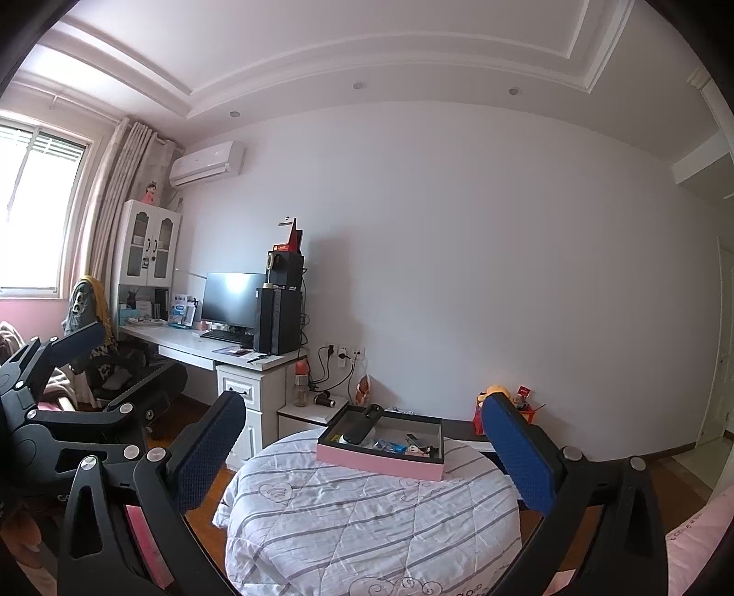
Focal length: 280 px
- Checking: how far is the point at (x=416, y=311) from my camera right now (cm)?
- 163.0 cm
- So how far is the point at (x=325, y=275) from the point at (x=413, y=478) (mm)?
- 1418 mm
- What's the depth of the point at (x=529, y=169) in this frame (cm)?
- 144.7 cm
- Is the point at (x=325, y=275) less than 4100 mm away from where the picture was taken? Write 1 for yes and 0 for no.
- 1
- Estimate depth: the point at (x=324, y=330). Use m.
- 1.766 m
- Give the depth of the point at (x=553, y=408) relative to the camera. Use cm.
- 141.1 cm
